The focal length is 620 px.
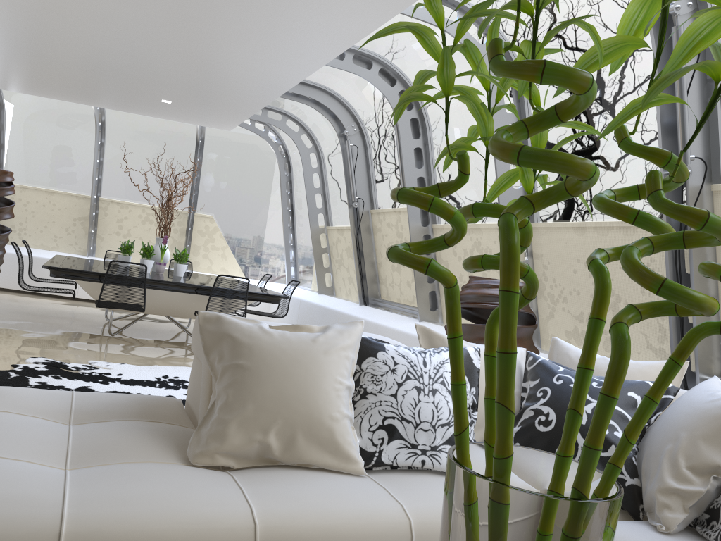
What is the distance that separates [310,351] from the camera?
6.95 feet

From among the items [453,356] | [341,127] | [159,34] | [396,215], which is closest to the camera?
[453,356]

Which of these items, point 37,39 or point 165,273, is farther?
point 165,273

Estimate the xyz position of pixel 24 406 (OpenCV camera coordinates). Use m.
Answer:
(-1.20, 0.49, 2.24)

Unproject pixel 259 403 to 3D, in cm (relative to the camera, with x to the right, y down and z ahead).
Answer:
(-32, 42, 199)

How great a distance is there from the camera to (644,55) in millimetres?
3867

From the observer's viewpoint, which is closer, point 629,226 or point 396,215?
point 629,226

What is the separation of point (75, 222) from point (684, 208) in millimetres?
11031

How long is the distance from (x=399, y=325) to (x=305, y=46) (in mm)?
2884

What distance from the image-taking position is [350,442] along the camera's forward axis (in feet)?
6.70

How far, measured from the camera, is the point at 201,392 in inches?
94.5

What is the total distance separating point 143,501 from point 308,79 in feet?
20.6

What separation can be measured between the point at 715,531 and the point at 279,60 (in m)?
4.89

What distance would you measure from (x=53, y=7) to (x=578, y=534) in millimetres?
5735

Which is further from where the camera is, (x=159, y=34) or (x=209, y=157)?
(x=209, y=157)

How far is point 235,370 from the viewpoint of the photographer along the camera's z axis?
81.0 inches

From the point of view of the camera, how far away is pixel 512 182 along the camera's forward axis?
37.0 inches

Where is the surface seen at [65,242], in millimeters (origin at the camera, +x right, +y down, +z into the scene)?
(-4943, -465, 10450)

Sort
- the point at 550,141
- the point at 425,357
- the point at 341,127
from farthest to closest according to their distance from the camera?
the point at 341,127 > the point at 550,141 > the point at 425,357

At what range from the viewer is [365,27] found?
4.52 meters

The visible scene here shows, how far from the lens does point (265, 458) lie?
6.60ft

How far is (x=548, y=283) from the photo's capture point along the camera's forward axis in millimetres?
4923

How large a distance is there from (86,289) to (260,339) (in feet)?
16.6
